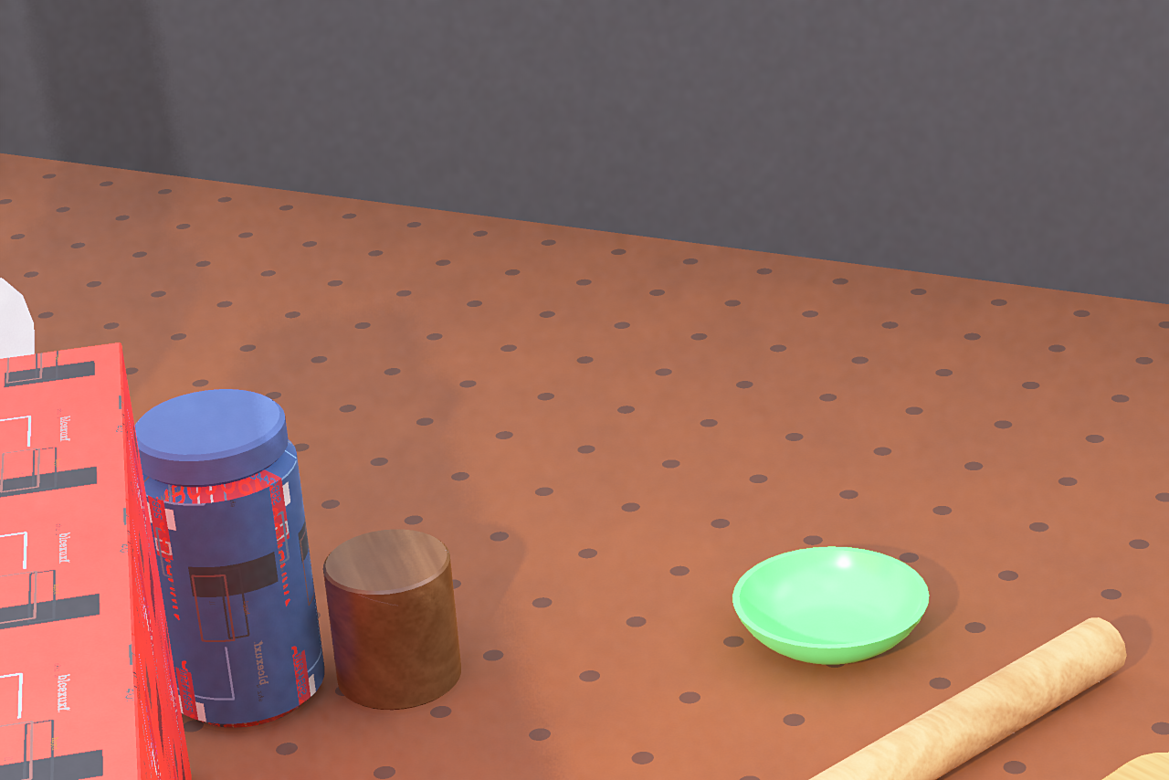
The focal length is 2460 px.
<question>What's the depth of the bowl near (830,604) in this frame (m)?</question>
<answer>about 1.108 meters</answer>
<question>At what distance from the camera does the cylinder near (393,618) appear (m)?</question>
<answer>about 1.039 meters</answer>
<question>i need the depth for the spot at pixel (196,559)
Report lengths in m.</question>
<answer>about 1.013 meters</answer>
<question>How far into the scene is the jar near (231,555), counting from the camera (m)?</question>
<answer>about 1.013 meters</answer>
<question>Please tell me the depth of the spot at pixel (428,625) as seen from the camera. Report lengths in m.</question>
<answer>about 1.048 meters</answer>
<question>the camera and the spot at pixel (427,525) less than 3 meters apart? Yes or no?</question>
<answer>yes</answer>
<question>camera to the spot at pixel (689,630) distance pls
Report lengths in m.</question>
<answer>about 1.103 meters</answer>
